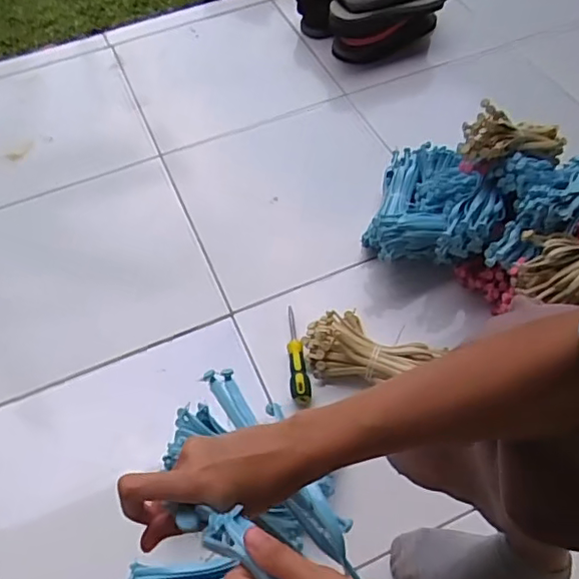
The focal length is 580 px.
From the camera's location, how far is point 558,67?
1244mm

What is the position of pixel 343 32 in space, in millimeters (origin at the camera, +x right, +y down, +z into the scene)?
(105, -502, 1127)

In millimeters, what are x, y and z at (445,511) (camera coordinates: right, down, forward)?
(191, 272, 706)

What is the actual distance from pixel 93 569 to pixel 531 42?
1.211 m

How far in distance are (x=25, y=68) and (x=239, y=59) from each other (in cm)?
45.3

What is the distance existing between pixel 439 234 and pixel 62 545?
65.9 cm

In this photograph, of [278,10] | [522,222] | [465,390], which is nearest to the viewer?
[465,390]

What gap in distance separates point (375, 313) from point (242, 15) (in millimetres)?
795

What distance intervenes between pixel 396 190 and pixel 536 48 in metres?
0.535

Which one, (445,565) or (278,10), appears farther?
(278,10)

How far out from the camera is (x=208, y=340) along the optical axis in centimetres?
86.7

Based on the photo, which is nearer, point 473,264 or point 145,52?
point 473,264

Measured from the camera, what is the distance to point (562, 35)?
3.876 feet

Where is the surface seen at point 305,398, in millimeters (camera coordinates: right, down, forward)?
(21, 146, 776)

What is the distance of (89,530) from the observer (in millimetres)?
745

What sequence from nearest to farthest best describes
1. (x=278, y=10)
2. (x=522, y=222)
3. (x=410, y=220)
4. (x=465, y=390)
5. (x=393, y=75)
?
1. (x=465, y=390)
2. (x=522, y=222)
3. (x=410, y=220)
4. (x=393, y=75)
5. (x=278, y=10)

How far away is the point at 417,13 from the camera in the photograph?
1127 mm

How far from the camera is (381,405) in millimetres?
372

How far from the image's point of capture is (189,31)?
128.0cm

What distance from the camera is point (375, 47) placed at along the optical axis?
1.163 metres

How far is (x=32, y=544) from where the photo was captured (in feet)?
2.446

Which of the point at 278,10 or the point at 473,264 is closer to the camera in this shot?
the point at 473,264

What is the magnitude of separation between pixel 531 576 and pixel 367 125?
90.3 centimetres
